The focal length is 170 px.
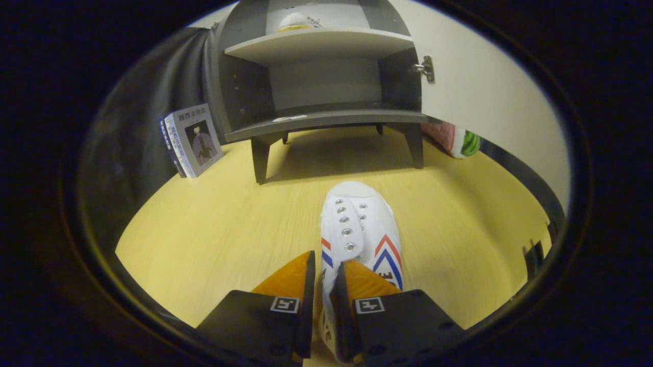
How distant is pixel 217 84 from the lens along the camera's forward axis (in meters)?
0.162

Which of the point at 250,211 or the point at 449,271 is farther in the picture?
the point at 250,211

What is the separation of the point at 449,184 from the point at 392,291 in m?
0.265

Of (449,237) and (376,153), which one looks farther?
(376,153)

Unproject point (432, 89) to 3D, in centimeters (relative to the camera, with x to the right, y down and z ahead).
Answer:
(15.2, -17.1, 16.8)

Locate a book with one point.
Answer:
(191, 140)

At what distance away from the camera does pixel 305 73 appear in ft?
1.214

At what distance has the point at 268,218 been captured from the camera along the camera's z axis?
228 millimetres

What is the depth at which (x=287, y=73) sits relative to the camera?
1.192ft

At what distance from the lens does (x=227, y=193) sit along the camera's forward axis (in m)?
0.290

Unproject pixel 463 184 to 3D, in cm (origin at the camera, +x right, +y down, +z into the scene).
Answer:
(25.8, -1.2, 24.8)

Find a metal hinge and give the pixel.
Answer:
[426,68]

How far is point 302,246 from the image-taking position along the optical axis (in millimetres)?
187

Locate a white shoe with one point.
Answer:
(361, 224)

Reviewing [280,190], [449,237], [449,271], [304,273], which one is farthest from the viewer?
[280,190]

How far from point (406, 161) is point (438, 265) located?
24.7cm

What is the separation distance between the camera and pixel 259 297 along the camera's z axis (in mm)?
65

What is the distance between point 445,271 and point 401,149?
0.323 m

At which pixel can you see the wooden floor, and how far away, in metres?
[214, 224], 0.223 metres

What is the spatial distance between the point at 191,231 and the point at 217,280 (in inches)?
5.12

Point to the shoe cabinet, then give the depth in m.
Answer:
(321, 97), 0.427 m

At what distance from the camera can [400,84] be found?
292 millimetres
